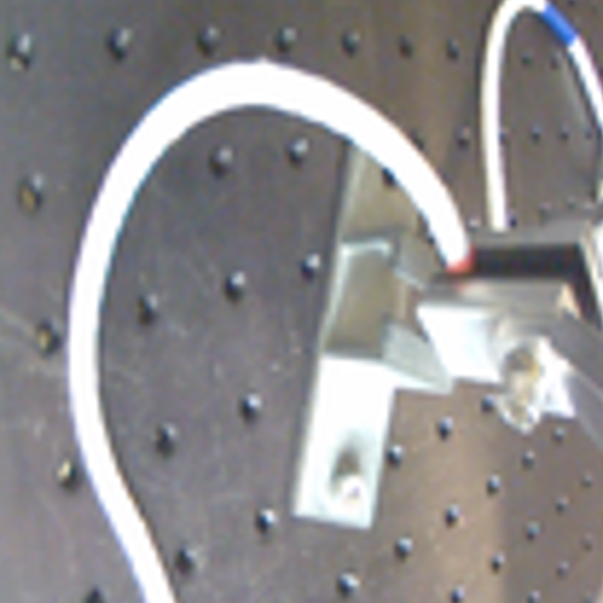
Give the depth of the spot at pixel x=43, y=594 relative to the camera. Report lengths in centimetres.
~12.6 cm
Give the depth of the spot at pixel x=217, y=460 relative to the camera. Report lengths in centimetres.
~15.3 cm
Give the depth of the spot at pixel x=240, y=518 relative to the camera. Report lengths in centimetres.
~15.6 cm
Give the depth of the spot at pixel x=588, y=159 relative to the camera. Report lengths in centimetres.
~26.6 cm
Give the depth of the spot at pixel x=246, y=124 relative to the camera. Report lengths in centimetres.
~15.8 cm
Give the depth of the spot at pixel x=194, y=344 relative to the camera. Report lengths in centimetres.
~14.9 cm
